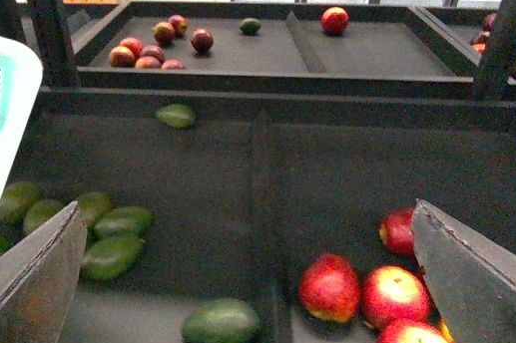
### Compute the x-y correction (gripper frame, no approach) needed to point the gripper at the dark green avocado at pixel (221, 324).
0.008m right / 0.380m down.

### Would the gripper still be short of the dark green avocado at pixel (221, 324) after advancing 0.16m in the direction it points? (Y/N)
Y.

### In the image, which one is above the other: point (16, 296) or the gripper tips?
The gripper tips.

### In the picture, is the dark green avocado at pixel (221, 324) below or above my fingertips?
Below.

